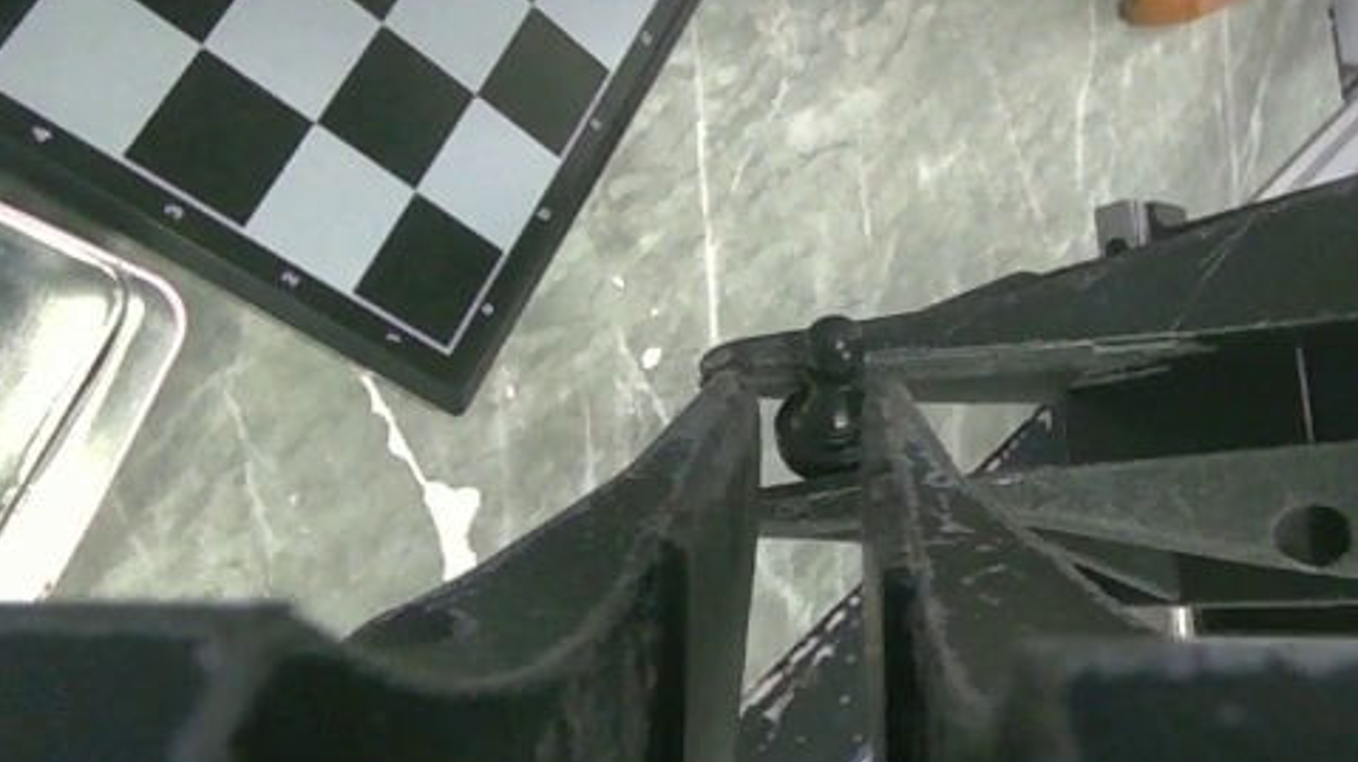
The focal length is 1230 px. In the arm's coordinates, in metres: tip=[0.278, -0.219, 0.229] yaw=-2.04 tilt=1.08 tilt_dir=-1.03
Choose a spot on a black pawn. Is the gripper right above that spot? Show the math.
Black pawn: at (823, 406)
Going straight down, the gripper lands at: (232, 278)
Gap right in the image ≈ 0.011 m
Gap up in the image ≈ -0.004 m
Image right, in the arm's axes = (cos(yaw), sin(yaw)) = (cos(-2.04), sin(-2.04)) = (-0.452, -0.892)
Image up, in the arm's axes = (-sin(yaw), cos(yaw)) = (0.892, -0.452)
Move = gap right × image right + gap up × image up = 0.011 × (-0.452, -0.892) + (-0.004) × (0.892, -0.452) = (-0.009, -0.008) m
Target = tip + move = (0.278, -0.219) + (-0.009, -0.008) = (0.269, -0.227) m
Length of the move = √((-0.009)² + (-0.008)²) = 0.012 m
Lined up (within 0.02 m)? 0.012 < 0.02, so yes
